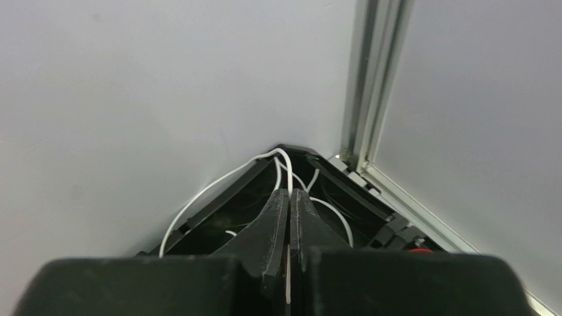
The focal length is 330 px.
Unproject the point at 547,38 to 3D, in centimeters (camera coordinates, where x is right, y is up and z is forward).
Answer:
(15.3, 6.8, 18.6)

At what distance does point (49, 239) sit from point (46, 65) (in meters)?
0.111

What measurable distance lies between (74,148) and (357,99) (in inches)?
9.43

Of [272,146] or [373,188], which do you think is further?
[373,188]

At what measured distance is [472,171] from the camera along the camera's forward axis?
11.36 inches

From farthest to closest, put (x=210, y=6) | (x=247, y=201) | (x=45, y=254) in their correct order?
(x=247, y=201) → (x=45, y=254) → (x=210, y=6)

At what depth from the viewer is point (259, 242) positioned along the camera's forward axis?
0.291 ft

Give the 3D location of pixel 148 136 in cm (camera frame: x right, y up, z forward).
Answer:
(-7.8, 1.3, 19.9)

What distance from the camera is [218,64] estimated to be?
20.0cm

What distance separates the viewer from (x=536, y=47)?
0.193 m

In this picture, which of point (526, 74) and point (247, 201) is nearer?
point (526, 74)

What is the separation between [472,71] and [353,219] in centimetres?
15.9

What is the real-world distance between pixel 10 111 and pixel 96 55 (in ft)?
0.138

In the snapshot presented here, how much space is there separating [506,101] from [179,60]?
0.217m

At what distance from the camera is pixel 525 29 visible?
0.628 ft

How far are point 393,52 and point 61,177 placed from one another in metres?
0.249

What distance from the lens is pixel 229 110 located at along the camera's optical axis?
0.762 feet

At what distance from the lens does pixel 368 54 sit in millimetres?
274

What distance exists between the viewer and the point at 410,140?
13.04 inches

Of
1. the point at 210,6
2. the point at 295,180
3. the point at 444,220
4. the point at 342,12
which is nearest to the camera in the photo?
the point at 210,6

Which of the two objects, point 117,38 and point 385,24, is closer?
point 117,38

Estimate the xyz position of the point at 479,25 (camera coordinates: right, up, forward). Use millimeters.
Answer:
(129, 86, 211)

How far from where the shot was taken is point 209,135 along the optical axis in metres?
0.235
